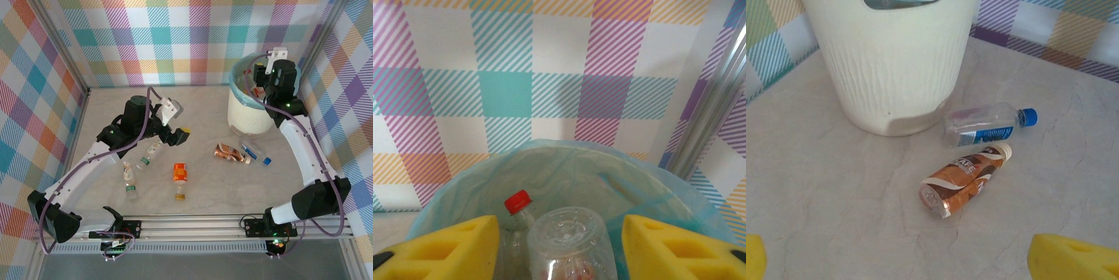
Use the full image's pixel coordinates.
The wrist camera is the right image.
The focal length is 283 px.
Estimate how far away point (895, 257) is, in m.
0.380
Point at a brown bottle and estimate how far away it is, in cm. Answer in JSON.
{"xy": [962, 182], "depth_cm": 38.0}
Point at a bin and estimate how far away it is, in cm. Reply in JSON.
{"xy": [891, 63], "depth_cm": 36.1}
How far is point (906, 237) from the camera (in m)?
0.396
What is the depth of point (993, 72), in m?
0.594
